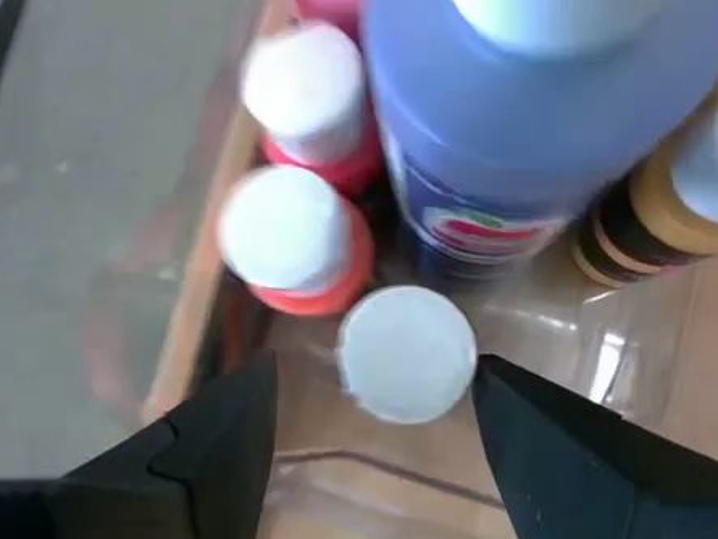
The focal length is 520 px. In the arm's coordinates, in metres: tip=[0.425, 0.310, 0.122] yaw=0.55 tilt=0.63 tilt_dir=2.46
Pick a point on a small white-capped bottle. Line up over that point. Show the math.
Small white-capped bottle: at (405, 354)
Going straight down, the gripper lands at: (377, 373)
Gap right in the picture ≈ 0.007 m
Gap up in the picture ≈ 0.003 m
Picture right, in the arm's axes = (cos(yaw), sin(yaw)) = (cos(0.55), sin(0.55)) = (0.853, 0.523)
Picture up, in the arm's axes = (-sin(yaw), cos(yaw)) = (-0.523, 0.853)
Move = gap right * picture right + gap up * picture up = 0.007 * (0.853, 0.523) + 0.003 * (-0.523, 0.853) = (0.004, 0.006) m
Target = tip + move = (0.425, 0.310) + (0.004, 0.006) = (0.429, 0.316) m
Distance to move = sqrt(0.004^2 + 0.006^2) = 0.007 m
Lined up to begin with (within 0.02 m)? 0.007 < 0.02, so yes
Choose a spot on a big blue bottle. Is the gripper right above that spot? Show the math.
Big blue bottle: at (518, 116)
Going straight down, the gripper lands at: (377, 373)
Gap right in the picture ≈ 0.026 m
Gap up in the picture ≈ 0.030 m
Picture right, in the arm's axes = (cos(yaw), sin(yaw)) = (cos(0.55), sin(0.55)) = (0.853, 0.523)
Picture up, in the arm's axes = (-sin(yaw), cos(yaw)) = (-0.523, 0.853)
Move = gap right * picture right + gap up * picture up = 0.026 * (0.853, 0.523) + 0.030 * (-0.523, 0.853) = (0.006, 0.039) m
Target = tip + move = (0.425, 0.310) + (0.006, 0.039) = (0.431, 0.349) m
Distance to move = sqrt(0.006^2 + 0.039^2) = 0.039 m
Lined up (within 0.02 m)? 0.039 >= 0.02, so no
